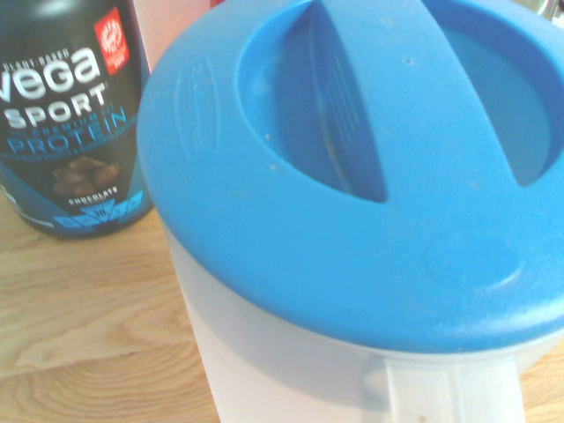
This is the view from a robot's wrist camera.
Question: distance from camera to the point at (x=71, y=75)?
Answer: 29.9 cm

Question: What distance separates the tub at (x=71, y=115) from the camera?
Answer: 31.7 cm

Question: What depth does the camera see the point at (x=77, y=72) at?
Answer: 29.9 cm

